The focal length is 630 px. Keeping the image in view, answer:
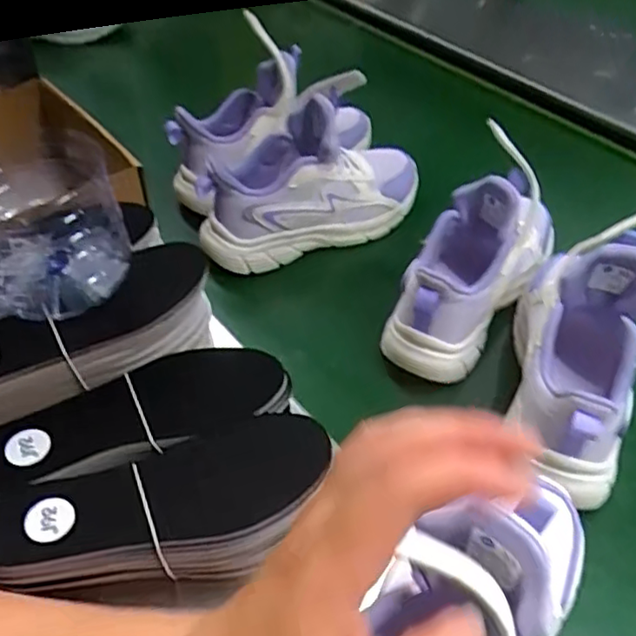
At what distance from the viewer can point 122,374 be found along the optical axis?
44.3cm

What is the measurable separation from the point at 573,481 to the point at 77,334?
0.351 metres

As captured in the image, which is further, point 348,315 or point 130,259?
point 348,315

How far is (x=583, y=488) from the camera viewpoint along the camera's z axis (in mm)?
438

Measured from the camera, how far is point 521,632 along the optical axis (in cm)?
27.0

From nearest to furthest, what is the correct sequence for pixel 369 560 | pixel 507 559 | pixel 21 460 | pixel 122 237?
pixel 369 560 → pixel 507 559 → pixel 21 460 → pixel 122 237

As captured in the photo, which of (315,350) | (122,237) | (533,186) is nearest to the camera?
(122,237)

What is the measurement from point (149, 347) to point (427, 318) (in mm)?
208

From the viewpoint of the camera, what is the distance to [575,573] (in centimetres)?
37.2

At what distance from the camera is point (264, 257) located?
611 millimetres

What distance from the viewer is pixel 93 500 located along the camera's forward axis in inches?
14.92

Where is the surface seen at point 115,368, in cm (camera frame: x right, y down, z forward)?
(-14.0, 3.5, 43.8)

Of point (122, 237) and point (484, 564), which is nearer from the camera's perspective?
point (484, 564)

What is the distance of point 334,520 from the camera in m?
0.181

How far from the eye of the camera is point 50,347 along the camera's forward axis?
411 mm

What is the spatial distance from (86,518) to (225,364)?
0.438 feet

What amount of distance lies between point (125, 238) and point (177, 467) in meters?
0.169

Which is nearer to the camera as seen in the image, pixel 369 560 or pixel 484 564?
pixel 369 560

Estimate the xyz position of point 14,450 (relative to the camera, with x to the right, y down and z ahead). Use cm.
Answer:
(-19.3, 8.4, 40.2)

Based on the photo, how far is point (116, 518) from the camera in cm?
37.2

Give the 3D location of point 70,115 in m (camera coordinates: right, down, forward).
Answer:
(-0.214, -0.176, 0.550)

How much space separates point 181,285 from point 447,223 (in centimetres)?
23.2

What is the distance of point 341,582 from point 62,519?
0.827 feet
